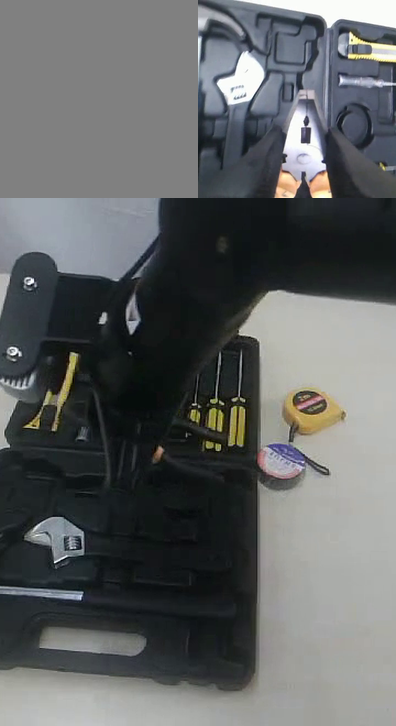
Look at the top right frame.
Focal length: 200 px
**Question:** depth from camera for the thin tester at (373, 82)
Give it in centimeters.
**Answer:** Roughly 28.6 centimeters

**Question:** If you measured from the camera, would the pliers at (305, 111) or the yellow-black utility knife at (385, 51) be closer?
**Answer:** The pliers

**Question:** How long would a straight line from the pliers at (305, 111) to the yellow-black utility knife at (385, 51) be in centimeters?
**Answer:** Roughly 24.0 centimeters

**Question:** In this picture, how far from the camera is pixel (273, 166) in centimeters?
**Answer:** Roughly 7.5 centimeters

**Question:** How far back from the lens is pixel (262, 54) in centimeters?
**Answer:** Roughly 24.4 centimeters

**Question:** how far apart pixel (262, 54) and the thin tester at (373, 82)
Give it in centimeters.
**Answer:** Roughly 15.9 centimeters

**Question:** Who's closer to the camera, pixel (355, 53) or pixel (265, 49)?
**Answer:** Pixel (265, 49)

